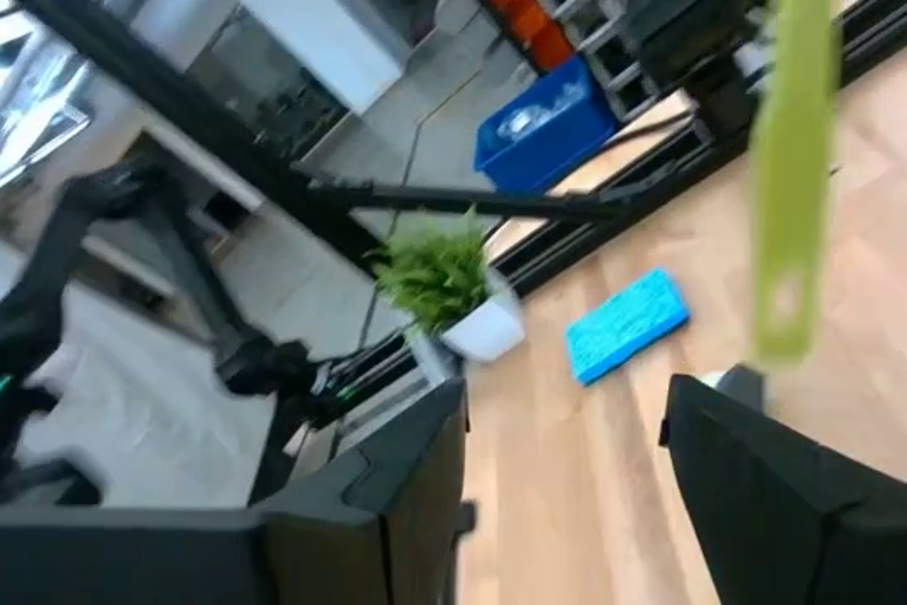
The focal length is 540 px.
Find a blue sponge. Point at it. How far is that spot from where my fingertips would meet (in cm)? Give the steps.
Where the fingertips would meet: pixel (561, 397), depth ≈ 10.9 cm
Blue sponge: pixel (644, 311), depth ≈ 43.9 cm
Forward = object depth − fingertip depth = 43.9 − 10.9 = 33.0 cm
Right of the fingertips ≈ 9.9 cm
Down from the fingertips ≈ -1.3 cm
Distance = √(forward² + right² + down²) = √(33.0² + 9.9² + (-1.3)²) = 34.5 cm
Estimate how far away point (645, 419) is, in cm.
39.6
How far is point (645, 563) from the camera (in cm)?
33.3
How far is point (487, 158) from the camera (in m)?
2.22
